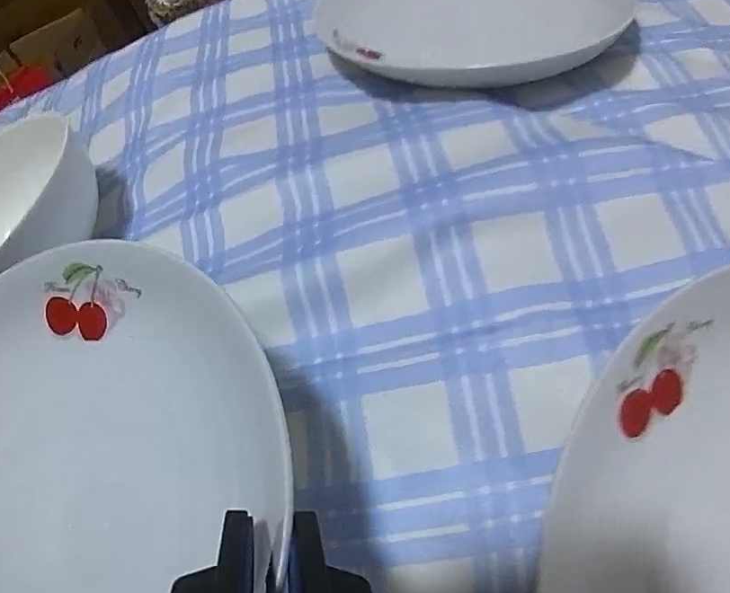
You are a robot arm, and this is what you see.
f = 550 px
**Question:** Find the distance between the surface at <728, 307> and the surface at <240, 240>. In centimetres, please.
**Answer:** 18.9

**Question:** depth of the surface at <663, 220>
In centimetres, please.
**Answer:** 18.7

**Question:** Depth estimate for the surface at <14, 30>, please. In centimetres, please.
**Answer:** 108.6

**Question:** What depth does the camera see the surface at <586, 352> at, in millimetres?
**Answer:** 175

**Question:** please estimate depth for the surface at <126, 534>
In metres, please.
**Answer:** 0.145

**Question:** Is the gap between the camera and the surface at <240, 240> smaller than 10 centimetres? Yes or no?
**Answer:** no

